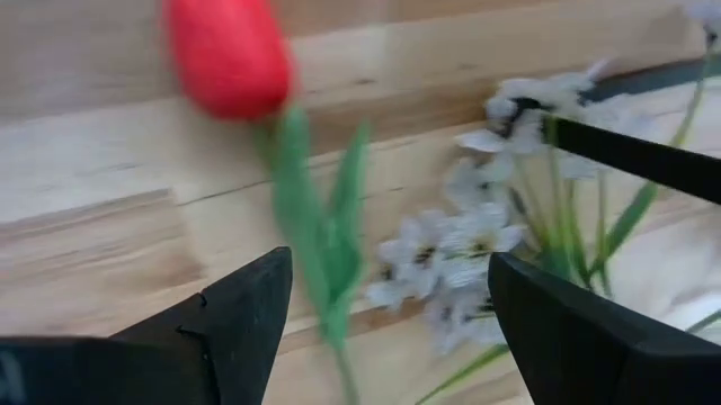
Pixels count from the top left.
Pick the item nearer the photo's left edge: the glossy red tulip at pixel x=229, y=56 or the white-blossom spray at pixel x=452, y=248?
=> The glossy red tulip
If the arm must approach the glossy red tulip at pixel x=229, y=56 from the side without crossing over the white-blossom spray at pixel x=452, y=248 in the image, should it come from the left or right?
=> Left
